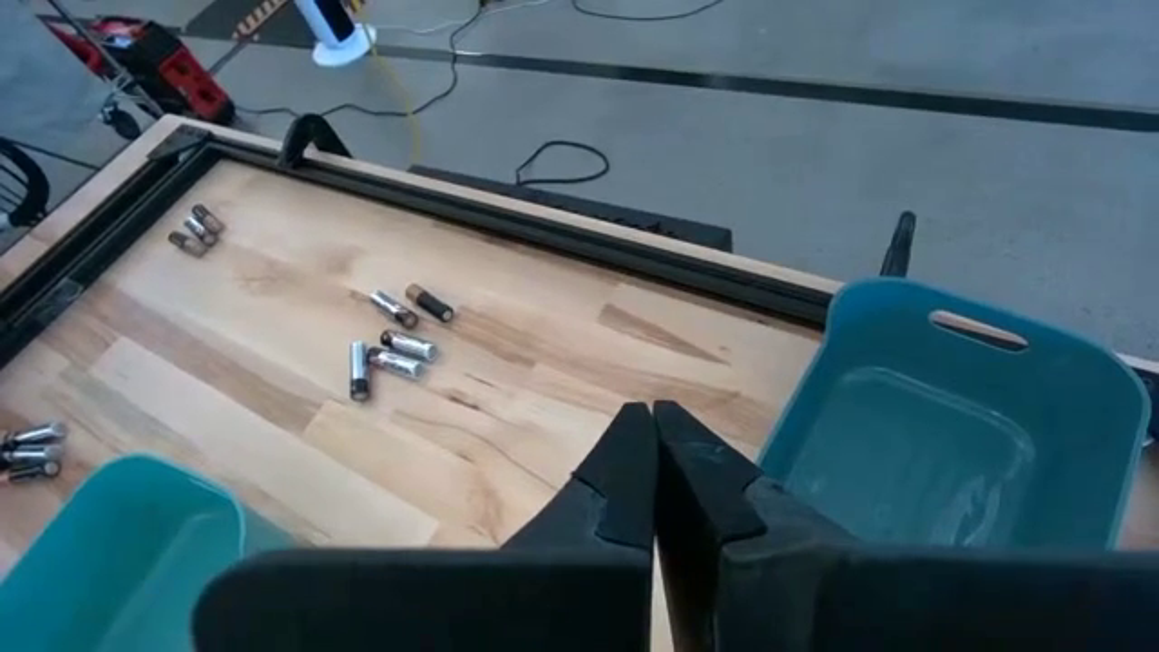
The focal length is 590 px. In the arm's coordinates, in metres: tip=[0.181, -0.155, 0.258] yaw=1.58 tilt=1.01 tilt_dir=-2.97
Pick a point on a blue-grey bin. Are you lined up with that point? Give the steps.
Blue-grey bin: pixel (958, 426)
Where the gripper would land if it went straight down: (721, 643)
Gap right in the image ≈ 0.155 m
Gap up in the image ≈ 0.111 m
Image right, in the arm's axes = (cos(yaw), sin(yaw)) = (cos(1.58), sin(1.58)) = (-0.009, 1.000)
Image up, in the arm's axes = (-sin(yaw), cos(yaw)) = (-1.000, -0.009)
Move = gap right * image right + gap up * image up = 0.155 * (-0.009, 1.000) + 0.111 * (-1.000, -0.009) = (-0.112, 0.154) m
New position = tip + move = (0.181, -0.155) + (-0.112, 0.154) = (0.069, -0.001) m
Distance to move = sqrt((-0.112)^2 + 0.154^2) = 0.190 m
Lined up (within 0.02 m)? 0.190 >= 0.02, so no
